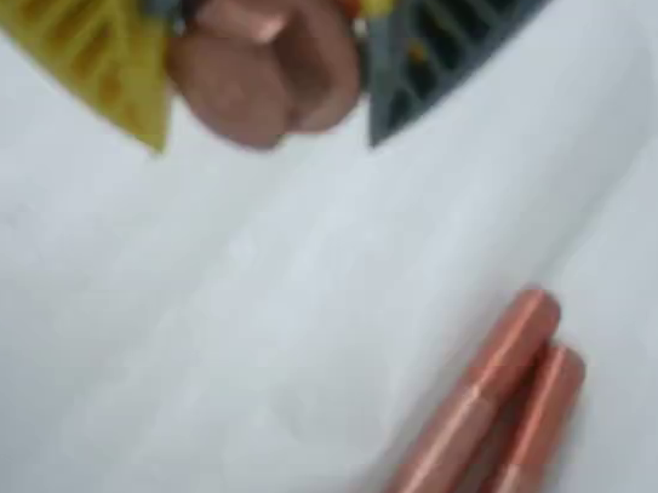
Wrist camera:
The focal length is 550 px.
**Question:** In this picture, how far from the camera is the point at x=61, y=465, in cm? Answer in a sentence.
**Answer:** From the lens, the point at x=61, y=465 is about 27.2 centimeters away.

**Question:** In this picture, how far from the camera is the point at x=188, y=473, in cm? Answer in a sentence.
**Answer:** From the lens, the point at x=188, y=473 is about 26.8 centimeters away.

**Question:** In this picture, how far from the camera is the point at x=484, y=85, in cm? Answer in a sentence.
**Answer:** From the lens, the point at x=484, y=85 is about 19.2 centimeters away.

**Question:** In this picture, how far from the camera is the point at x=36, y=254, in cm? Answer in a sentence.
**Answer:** From the lens, the point at x=36, y=254 is about 23.4 centimeters away.

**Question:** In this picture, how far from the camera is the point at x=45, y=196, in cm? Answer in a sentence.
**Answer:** From the lens, the point at x=45, y=196 is about 22.4 centimeters away.

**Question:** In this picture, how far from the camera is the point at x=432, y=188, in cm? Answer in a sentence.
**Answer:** From the lens, the point at x=432, y=188 is about 20.8 centimeters away.

